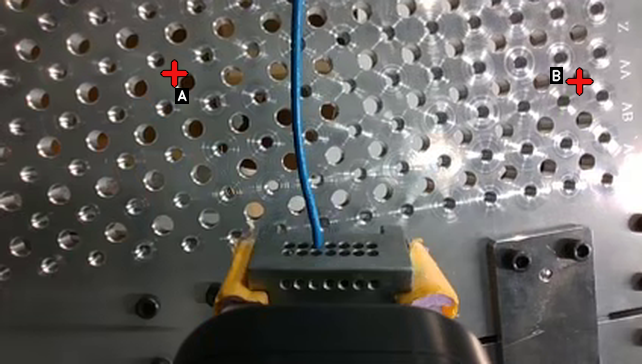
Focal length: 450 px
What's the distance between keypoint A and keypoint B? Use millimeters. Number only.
185

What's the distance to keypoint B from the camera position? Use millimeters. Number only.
216

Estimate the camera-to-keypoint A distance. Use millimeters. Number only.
195

